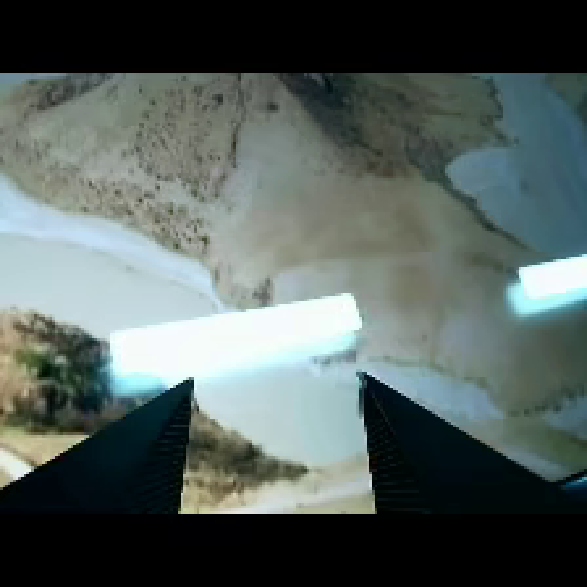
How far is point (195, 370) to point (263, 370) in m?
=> Roughly 0.052 m in a straight line.
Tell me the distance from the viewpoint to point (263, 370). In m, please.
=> 0.473 m from the camera.
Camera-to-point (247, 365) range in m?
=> Roughly 0.470 m.
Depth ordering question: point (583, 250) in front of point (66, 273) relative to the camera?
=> no
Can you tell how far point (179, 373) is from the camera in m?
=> Looks like 0.452 m.
